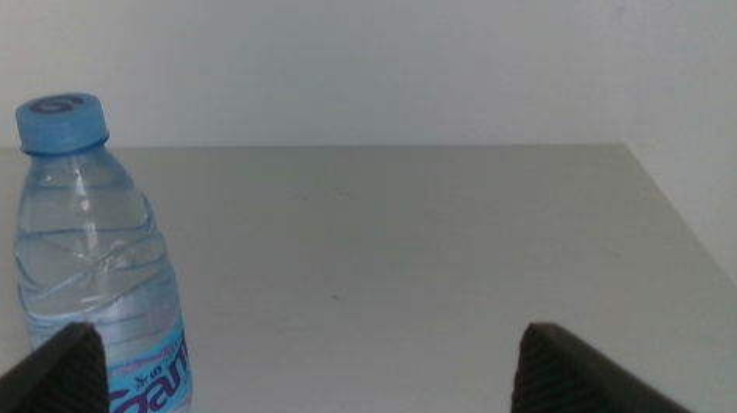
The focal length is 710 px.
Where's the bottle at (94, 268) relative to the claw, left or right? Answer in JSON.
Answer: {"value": "left"}
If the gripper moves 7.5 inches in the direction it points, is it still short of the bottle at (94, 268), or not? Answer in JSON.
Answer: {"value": false}
